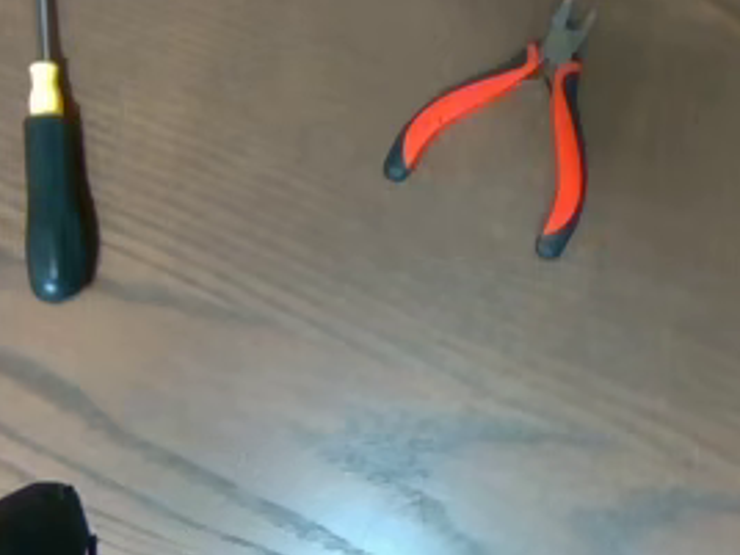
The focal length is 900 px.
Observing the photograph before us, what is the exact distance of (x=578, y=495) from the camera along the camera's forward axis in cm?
35.9

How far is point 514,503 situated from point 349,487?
6.7cm

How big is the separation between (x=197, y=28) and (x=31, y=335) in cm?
14.6

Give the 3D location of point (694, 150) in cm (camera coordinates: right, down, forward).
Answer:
(13.6, -5.3, 35.8)

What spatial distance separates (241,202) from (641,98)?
0.174 metres

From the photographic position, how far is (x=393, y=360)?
37.5 centimetres

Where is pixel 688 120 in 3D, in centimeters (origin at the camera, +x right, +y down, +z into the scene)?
(13.4, -6.6, 35.9)

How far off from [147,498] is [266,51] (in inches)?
7.54

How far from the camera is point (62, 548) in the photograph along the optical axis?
100mm

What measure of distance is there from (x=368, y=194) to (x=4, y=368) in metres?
0.166

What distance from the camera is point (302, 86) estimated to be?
0.389 meters

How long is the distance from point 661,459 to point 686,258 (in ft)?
0.272

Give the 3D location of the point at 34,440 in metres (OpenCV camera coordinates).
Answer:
(-0.134, 0.066, 0.399)

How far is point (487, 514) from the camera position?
0.365 metres

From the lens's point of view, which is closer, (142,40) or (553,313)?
(553,313)

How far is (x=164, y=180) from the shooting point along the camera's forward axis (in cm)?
39.7

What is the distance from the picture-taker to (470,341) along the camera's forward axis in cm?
37.0

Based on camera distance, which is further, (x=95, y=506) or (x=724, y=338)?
(x=95, y=506)

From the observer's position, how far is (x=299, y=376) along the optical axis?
38.2 centimetres

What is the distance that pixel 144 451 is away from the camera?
1.282 feet

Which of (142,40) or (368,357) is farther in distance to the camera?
(142,40)
